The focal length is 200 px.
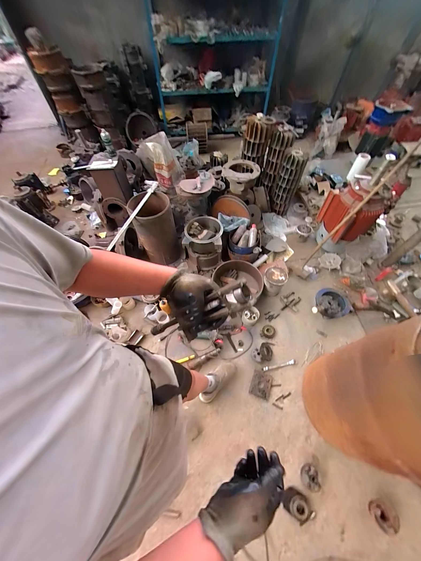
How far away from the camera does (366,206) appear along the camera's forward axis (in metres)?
1.53

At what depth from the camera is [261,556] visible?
1010 millimetres

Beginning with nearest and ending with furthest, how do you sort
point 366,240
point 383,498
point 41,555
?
point 41,555 < point 383,498 < point 366,240

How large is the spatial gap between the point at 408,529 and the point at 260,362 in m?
1.08

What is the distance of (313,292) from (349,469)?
114.5 cm

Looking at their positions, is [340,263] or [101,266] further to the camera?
[340,263]

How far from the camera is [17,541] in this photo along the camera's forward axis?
14.8cm

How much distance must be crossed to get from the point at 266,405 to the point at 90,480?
1.36 metres

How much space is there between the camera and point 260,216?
1.99 m

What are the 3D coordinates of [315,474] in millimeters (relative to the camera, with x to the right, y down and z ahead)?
(583, 1078, 1122)

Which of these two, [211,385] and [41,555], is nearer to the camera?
[41,555]

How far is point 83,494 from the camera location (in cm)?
20.0

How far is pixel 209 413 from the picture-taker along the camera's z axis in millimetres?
1315

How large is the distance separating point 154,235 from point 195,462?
1.61 metres

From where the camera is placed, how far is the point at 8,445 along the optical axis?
6.35 inches

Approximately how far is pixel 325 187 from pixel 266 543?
287.1 centimetres

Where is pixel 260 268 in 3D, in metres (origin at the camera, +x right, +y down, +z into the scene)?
(0.479, -0.116, 1.928)

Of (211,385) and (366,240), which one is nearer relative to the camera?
(211,385)

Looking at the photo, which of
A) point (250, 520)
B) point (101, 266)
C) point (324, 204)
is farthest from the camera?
point (324, 204)

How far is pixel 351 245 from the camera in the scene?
174.2 cm

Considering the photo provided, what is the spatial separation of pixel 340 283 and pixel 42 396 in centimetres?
206.1

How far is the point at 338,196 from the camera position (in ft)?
5.58

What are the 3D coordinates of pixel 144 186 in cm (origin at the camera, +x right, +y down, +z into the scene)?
(-70.9, -100.8, 216.4)
